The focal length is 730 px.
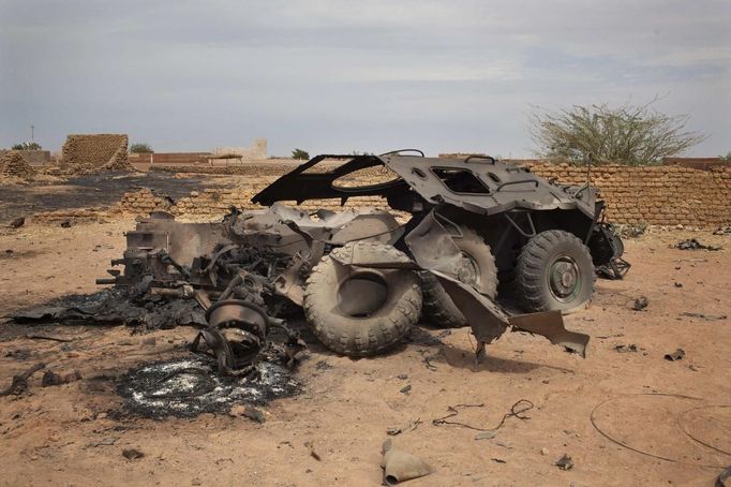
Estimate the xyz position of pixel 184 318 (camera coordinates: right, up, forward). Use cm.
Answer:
(-188, -78, 758)

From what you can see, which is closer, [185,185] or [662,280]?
[662,280]

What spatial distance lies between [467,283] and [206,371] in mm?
2450

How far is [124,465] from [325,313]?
270cm

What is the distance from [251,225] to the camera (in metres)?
8.36

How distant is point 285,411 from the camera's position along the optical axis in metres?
5.38

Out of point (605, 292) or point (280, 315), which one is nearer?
point (280, 315)

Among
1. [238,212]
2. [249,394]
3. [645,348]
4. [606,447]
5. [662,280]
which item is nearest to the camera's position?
[606,447]

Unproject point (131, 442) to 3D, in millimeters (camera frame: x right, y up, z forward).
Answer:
(-1500, -1274, 4660)

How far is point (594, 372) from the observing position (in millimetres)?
6312

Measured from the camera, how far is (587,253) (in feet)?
28.6

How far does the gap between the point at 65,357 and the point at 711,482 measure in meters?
5.16

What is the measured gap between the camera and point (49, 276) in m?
10.9

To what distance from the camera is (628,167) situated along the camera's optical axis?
1841 centimetres

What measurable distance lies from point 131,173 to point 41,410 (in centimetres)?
2209

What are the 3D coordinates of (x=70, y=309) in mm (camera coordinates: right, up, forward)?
(-3176, -709, 7824)

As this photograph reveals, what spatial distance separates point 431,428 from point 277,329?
8.18 feet

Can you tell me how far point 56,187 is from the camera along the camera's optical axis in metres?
22.0

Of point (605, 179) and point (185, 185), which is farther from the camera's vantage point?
point (185, 185)

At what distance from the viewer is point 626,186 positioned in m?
18.2

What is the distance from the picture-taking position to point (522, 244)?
345 inches

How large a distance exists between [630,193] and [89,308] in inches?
558

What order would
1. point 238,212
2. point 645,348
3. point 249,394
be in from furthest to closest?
point 238,212, point 645,348, point 249,394
